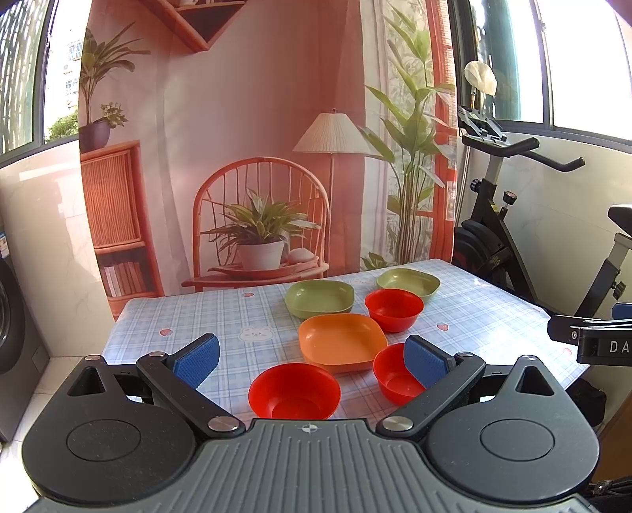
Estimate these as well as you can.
1. How far away from the viewer does the orange plate at pixel x=342, y=341 sit? No need to be exact. Spell it out.
fifty-two centimetres
2. How far is the surface at x=99, y=266 from where the picture was taken? No need to be exact. Spell it out.
seventy-four centimetres
3. What distance separates the printed backdrop at pixel x=257, y=158 from the camera? No need to be exact. Spell it out.
seventy-seven centimetres
4. Give the depth of the checked tablecloth at pixel x=205, y=316 relative to the camera. No need to be exact. Spell it out.
sixty-one centimetres
5. Which is farther away in this picture, the surface at x=397, y=364 or the surface at x=149, y=111?
the surface at x=149, y=111
6. The orange plate at pixel x=342, y=341 from the checked tablecloth at pixel x=205, y=316, distance? No need to be exact. Spell it out.
thirty centimetres
7. What's the camera depth reading for the surface at x=484, y=73? No need to be exact. Spell it out.
one hundred six centimetres
